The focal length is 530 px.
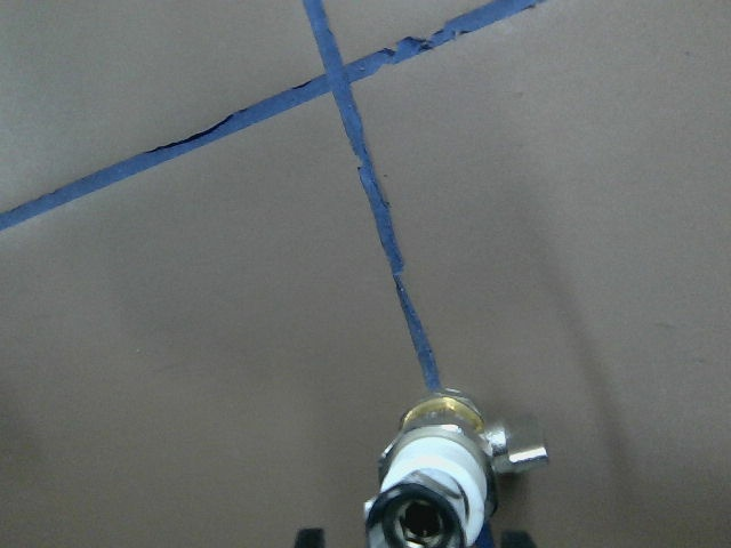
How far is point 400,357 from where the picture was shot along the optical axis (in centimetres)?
26.4

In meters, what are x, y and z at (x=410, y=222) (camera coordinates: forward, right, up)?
(0.263, 0.022, 0.025)

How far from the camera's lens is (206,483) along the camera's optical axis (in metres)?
0.288

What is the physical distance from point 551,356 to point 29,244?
301 millimetres

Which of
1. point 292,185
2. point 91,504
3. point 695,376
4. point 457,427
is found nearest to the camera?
point 457,427

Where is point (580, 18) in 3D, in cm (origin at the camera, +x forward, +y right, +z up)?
(24.5, 10.0, 11.8)

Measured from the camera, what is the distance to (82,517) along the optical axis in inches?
12.05

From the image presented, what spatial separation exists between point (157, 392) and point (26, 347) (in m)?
0.091

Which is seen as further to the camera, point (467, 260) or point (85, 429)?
point (85, 429)

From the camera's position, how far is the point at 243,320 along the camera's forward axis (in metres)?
0.284

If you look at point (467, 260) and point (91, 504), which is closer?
point (467, 260)

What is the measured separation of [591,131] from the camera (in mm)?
245

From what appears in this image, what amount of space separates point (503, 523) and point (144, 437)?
0.197 metres

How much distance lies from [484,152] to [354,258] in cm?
8.3

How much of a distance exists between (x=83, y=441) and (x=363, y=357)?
0.175 meters

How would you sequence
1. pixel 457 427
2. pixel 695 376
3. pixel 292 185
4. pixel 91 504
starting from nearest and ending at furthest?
pixel 457 427
pixel 695 376
pixel 292 185
pixel 91 504

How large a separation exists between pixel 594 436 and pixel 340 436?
0.122 metres

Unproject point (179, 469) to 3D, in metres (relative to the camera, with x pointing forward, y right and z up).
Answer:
(0.292, -0.103, -0.109)

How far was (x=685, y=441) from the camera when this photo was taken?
0.236 metres

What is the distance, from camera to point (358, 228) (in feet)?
0.883

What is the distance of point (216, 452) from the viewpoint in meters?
0.287

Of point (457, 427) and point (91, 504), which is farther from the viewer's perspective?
point (91, 504)

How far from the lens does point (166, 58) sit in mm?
294
